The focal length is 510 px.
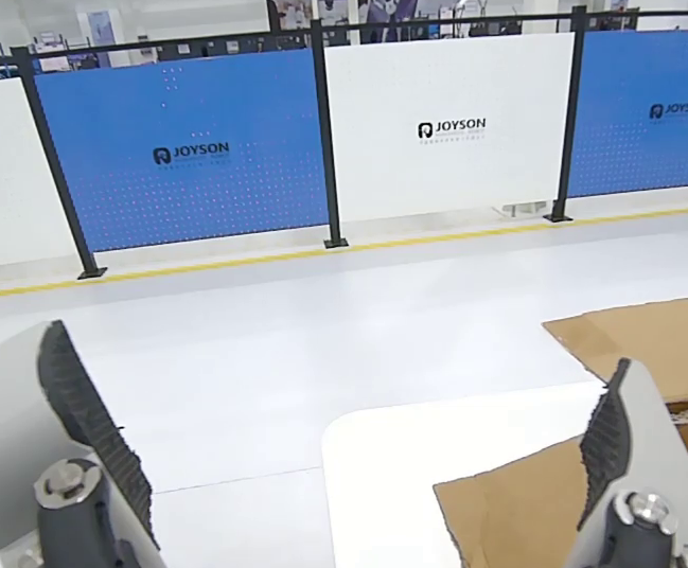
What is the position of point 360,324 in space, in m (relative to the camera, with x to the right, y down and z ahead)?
(0.072, 0.171, 2.108)

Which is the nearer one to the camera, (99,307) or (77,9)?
(99,307)

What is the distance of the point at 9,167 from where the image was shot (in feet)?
8.633

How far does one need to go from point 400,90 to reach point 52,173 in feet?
6.109

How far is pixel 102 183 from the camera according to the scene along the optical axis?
271.6 centimetres

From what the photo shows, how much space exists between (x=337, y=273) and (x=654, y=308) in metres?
2.199

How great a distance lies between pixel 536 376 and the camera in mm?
1696

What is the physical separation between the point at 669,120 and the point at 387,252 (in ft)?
6.242

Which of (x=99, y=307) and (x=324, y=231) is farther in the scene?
(x=324, y=231)

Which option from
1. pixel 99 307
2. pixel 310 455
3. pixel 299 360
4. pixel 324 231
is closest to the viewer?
pixel 310 455

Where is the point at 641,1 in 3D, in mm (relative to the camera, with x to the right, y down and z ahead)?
(5245, -4988, 9058)

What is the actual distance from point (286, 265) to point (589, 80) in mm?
1981

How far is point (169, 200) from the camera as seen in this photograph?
2789mm

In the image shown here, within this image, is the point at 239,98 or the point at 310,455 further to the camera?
the point at 239,98

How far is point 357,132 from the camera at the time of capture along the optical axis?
280.8cm

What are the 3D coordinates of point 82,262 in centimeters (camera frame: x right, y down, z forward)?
(-143.5, -11.9, 279.7)

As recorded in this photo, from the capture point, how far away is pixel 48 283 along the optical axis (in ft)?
9.013

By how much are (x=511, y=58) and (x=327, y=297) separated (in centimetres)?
165.1

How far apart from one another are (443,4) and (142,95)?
27.380 ft

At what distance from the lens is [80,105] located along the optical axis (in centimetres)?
258.1

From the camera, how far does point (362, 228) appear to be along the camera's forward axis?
3.121m

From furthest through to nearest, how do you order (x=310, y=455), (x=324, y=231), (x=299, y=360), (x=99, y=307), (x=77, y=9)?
1. (x=77, y=9)
2. (x=324, y=231)
3. (x=99, y=307)
4. (x=299, y=360)
5. (x=310, y=455)

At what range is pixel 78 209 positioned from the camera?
8.992ft
